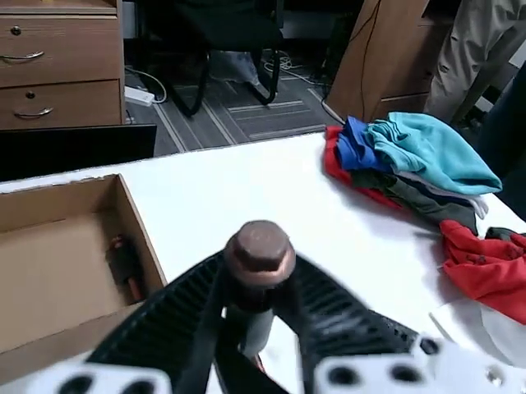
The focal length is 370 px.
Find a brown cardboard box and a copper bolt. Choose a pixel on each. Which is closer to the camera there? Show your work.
Brown cardboard box: pixel (62, 301), depth ≈ 31.1 cm
Copper bolt: pixel (260, 256), depth ≈ 10.7 cm
Compare the depths: 10.7 < 31.1
Closer to the camera: copper bolt
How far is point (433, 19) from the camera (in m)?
1.46
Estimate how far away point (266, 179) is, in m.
0.46
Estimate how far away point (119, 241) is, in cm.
35.2
